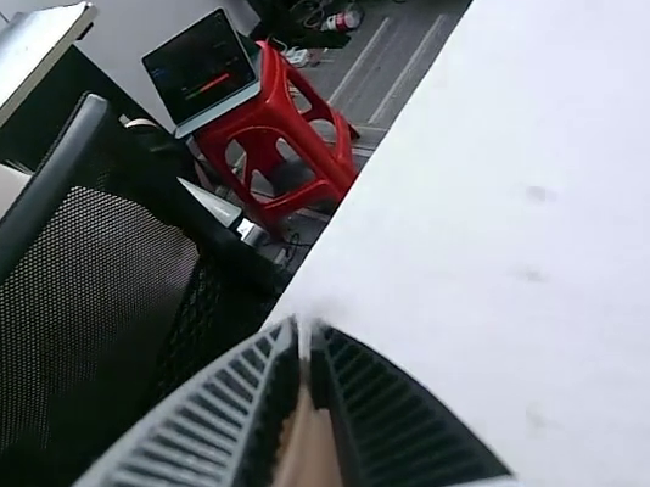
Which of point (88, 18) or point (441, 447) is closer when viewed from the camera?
point (441, 447)

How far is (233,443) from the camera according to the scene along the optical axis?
94mm

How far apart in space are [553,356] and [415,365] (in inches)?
3.33

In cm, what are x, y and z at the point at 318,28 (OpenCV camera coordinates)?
(-2.7, -86.1, 218.4)

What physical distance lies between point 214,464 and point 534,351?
273 mm

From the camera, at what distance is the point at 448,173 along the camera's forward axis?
414mm

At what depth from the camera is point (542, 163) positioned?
14.75 inches

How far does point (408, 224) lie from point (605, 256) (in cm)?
13.7

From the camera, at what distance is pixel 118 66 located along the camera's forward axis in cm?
200.5

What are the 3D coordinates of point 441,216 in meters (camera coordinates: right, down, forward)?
(0.085, -0.020, 0.400)

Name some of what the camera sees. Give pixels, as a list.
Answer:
- black mesh chair (77,298)
- red stool (295,152)
- laptop (203,71)

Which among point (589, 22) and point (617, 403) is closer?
point (617, 403)

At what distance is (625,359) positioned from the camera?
294 millimetres

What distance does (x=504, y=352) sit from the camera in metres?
0.331

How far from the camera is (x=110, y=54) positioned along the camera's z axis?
77.88 inches

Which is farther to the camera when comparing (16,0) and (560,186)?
(16,0)

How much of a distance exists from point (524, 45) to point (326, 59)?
1701mm

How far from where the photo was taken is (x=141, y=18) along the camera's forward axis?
6.649 ft
